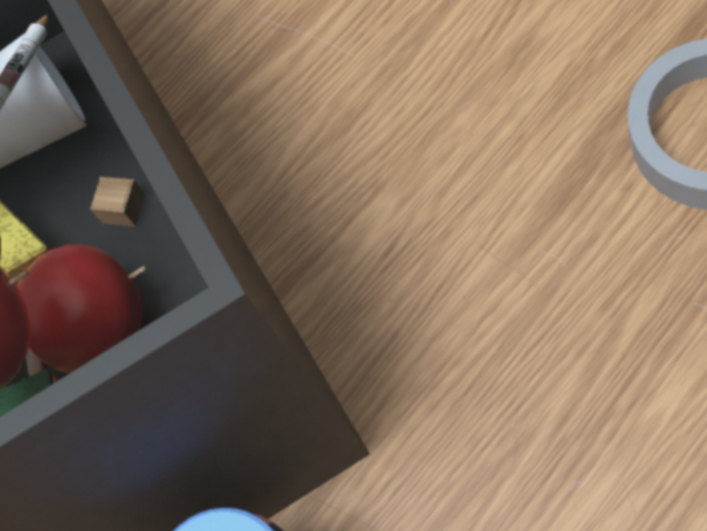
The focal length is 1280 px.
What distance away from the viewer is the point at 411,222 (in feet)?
2.43

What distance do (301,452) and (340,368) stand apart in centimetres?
8.4

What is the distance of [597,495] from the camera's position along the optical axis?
2.137 feet

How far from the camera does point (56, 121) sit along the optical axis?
780 mm

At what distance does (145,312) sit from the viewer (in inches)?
29.69

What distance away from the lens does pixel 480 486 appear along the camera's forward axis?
2.190ft

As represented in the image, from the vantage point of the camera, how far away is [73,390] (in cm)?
49.5

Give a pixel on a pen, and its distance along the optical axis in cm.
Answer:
(8, 77), 73.2 cm

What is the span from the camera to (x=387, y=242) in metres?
0.74

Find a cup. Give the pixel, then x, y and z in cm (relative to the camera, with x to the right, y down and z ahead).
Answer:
[11,133], at (-20.7, -8.0, 77.5)

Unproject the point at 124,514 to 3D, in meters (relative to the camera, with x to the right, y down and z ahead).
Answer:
(-0.105, 0.114, 0.594)

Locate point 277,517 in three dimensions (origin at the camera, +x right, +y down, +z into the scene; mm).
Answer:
(-40, 134, 687)

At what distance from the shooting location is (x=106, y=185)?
77.1cm

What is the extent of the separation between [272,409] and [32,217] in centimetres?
28.7
